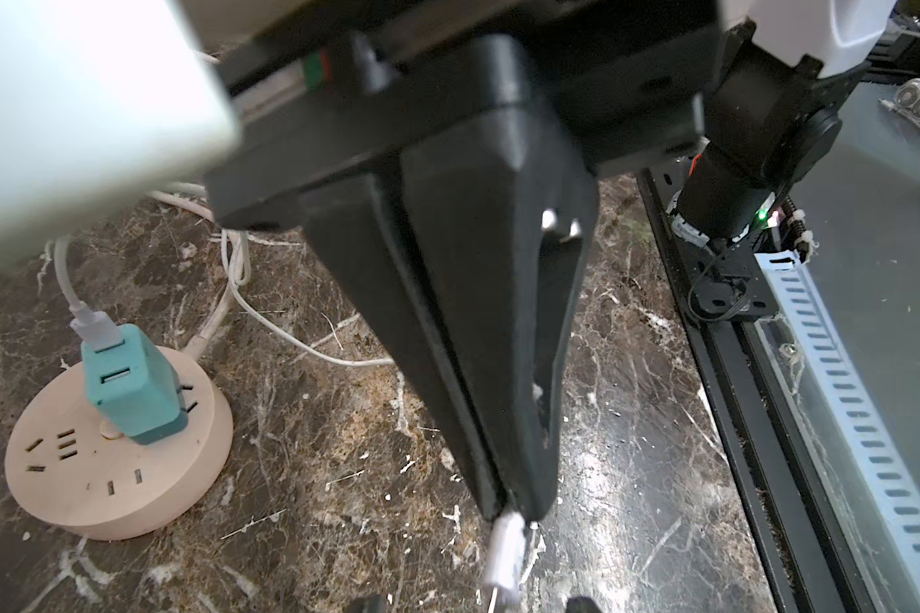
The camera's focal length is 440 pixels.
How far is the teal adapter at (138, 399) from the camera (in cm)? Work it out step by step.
Physical size ≈ 4.9 cm
Opposite edges: (113, 346), (157, 439)
Size in the image = √((157 − 113)² + (439 − 346)²) = 103 px
Depth = focal length × physical size / size in the image = 440 × 4.9 / 103 = 20.9 cm
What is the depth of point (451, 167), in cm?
6.9
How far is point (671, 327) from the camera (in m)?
0.352
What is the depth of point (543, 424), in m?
0.110
